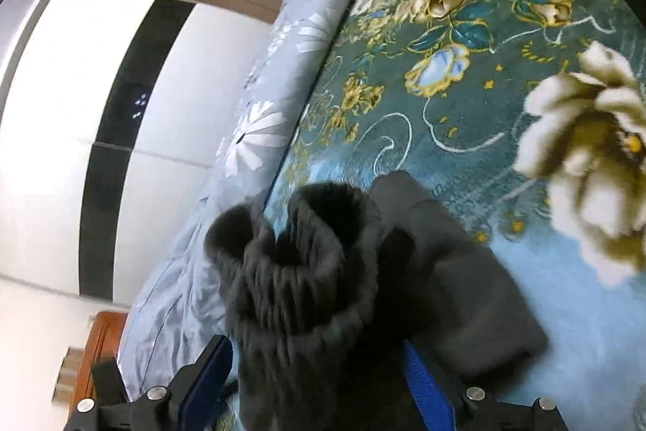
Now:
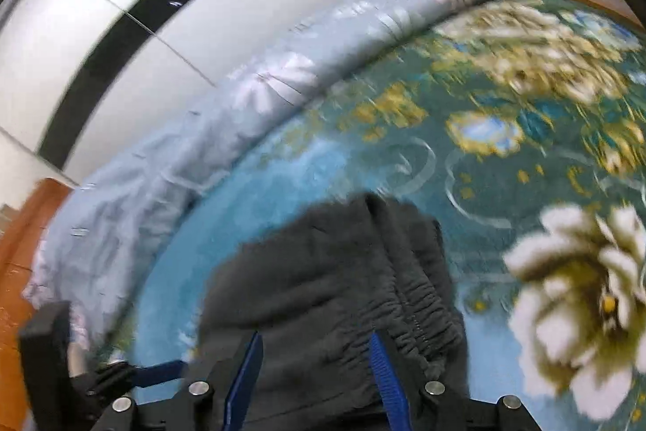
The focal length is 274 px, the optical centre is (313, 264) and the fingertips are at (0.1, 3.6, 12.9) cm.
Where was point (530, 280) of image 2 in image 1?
[549, 172]
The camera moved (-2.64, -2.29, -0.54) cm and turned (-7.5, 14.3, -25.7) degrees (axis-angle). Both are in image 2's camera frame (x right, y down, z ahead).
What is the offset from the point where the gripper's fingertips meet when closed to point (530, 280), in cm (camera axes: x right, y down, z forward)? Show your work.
Match in image 1: (549, 172)
Lens distortion: too large to triangulate
Depth ≈ 15.0 cm
Right of the camera ≈ 15.5 cm
Down from the camera ≈ 1.1 cm
From the fingertips = (right, down, depth) - fingertips = (15.5, 1.1, 15.0) - (0.1, 3.6, 12.9) = (15.4, -2.5, 2.1) cm
Is that point where the fingertips would close? no
